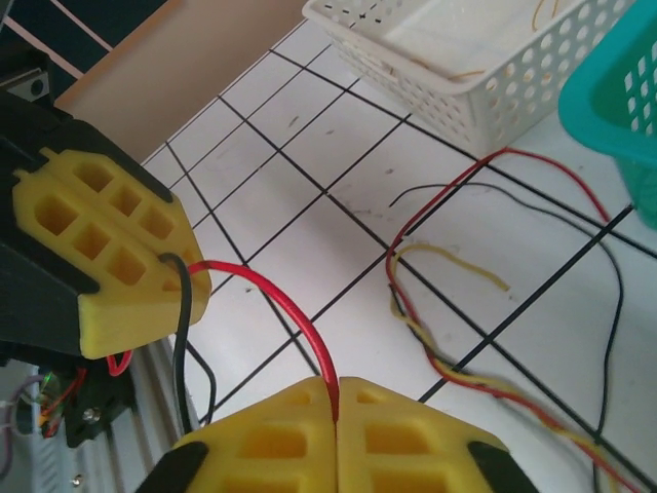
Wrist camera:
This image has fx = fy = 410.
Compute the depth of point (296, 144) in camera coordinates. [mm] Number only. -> 437
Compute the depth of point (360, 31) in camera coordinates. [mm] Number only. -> 449
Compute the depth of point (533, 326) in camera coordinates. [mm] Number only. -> 239
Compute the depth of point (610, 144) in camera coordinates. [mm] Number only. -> 163
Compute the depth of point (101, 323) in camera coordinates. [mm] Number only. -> 115
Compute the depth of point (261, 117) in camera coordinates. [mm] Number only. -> 498
